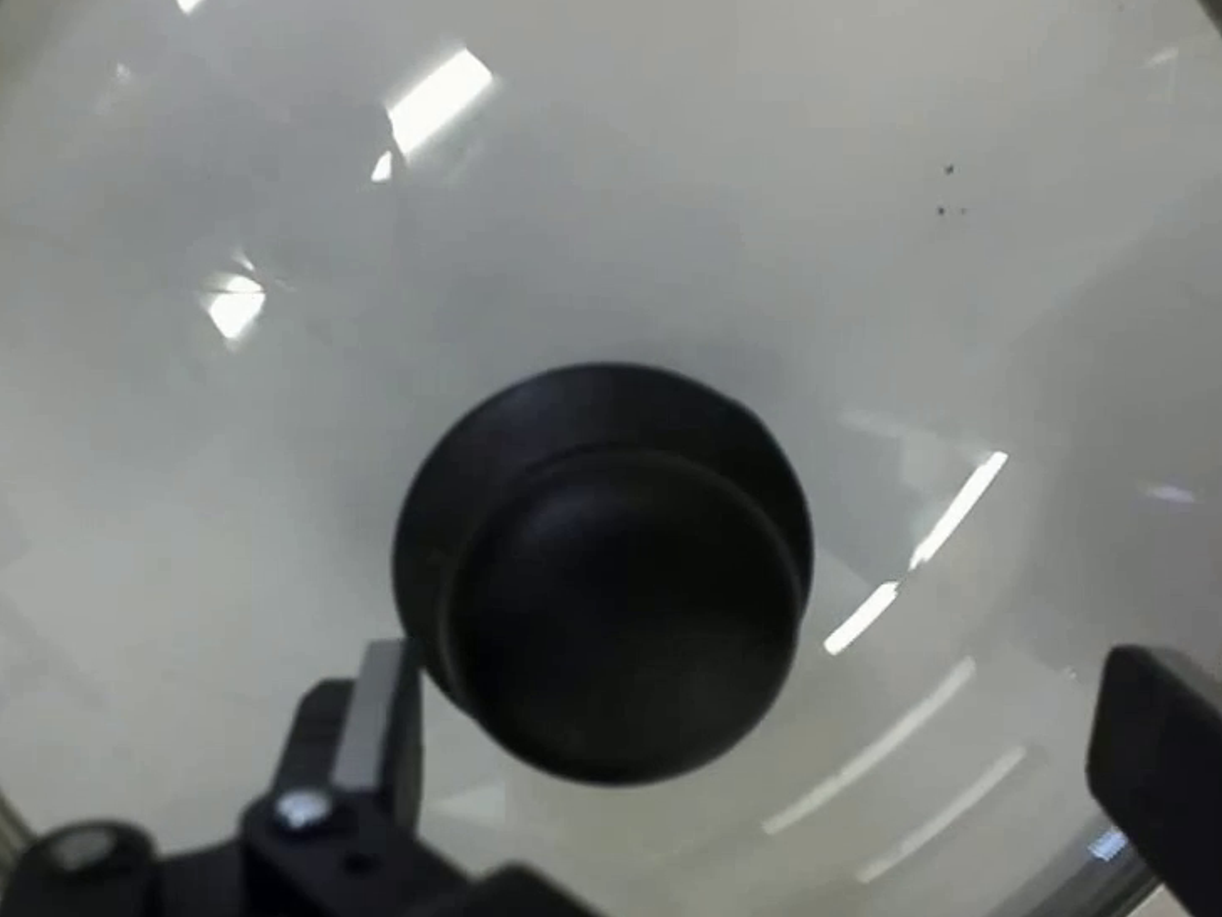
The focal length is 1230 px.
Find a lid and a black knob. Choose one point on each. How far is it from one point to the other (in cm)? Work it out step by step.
Lid: at (271, 188), depth ≈ 19.9 cm
Black knob: at (606, 521), depth ≈ 16.4 cm
Offset across the image ≈ 7.5 cm
Depth offset = 19.9 - 16.4 = 3.5 cm
Straight-line distance = √(offset across the image² + depth offset²) = √(7.5² + 3.5²) = 8.3 cm
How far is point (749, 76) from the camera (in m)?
0.197
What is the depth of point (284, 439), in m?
0.213
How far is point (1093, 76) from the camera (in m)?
0.200
